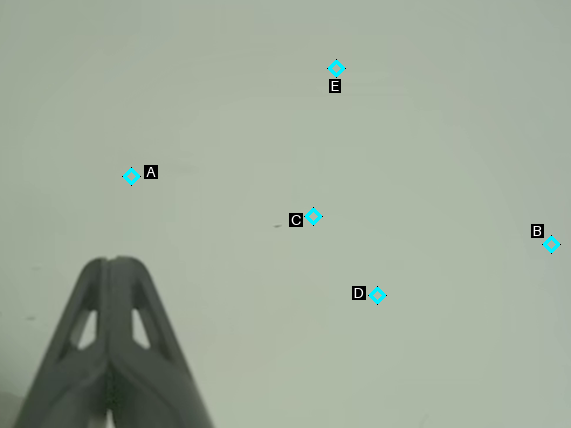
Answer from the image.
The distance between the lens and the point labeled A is 58.7 cm.
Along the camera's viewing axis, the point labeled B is 66.8 cm out.
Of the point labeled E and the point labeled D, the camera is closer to the point labeled E.
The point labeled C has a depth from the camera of 62.1 cm.
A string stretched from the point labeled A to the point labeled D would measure 30.1 cm.
